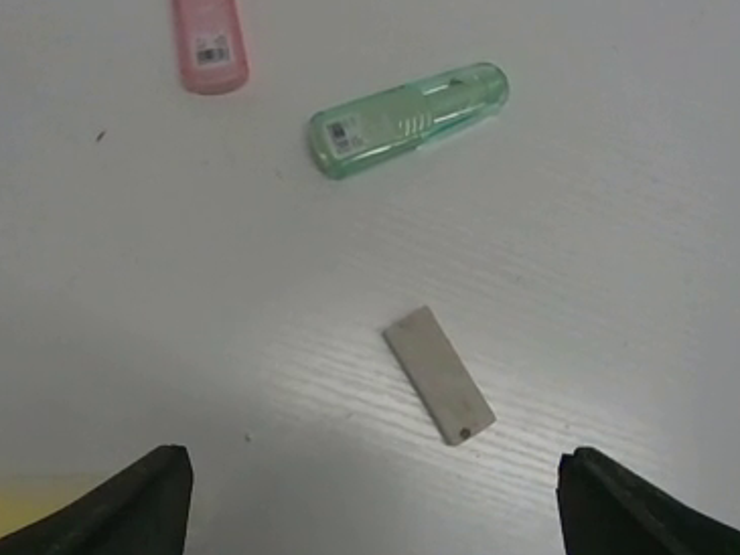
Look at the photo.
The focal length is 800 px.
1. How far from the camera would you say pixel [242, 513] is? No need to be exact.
12 inches
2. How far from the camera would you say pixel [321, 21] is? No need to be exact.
14 inches
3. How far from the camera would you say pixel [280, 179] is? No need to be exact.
13 inches
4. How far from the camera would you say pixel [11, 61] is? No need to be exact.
13 inches
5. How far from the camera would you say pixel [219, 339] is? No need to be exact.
12 inches
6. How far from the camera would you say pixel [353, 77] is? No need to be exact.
13 inches
